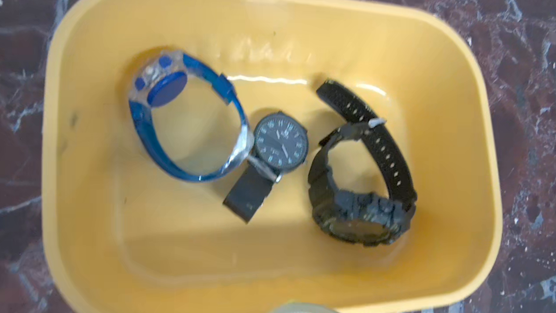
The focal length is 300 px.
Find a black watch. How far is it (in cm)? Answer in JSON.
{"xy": [369, 219], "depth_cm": 17.8}
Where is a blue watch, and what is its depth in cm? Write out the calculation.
Location: (160, 81)
Opposite edges: (140, 140), (235, 92)
Size in the image = √((235 − 140)² + (140 − 92)²) = 106 px
Actual size ≈ 6.4 cm
Depth = focal length × actual size / size in the image = 300 × 6.4 / 106 = 18.1 cm
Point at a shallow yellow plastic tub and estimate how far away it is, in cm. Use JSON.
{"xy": [163, 270], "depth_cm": 19.0}
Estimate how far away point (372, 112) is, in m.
0.215
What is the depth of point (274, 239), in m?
0.209
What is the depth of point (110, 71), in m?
0.172
